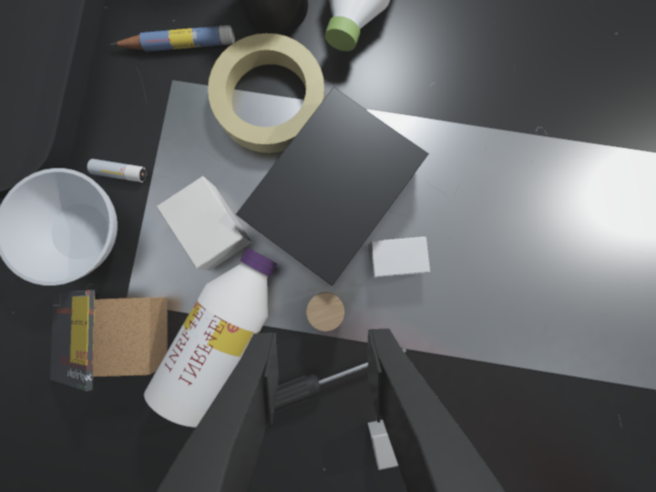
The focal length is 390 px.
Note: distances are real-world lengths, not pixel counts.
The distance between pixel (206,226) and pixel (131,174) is 101 mm.
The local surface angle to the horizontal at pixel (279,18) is 90 degrees.
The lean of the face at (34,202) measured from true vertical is 31 degrees.
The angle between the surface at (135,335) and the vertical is 90 degrees.
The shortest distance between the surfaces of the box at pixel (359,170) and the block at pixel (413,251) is 4 mm.
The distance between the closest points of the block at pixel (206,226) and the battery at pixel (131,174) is 44 mm.
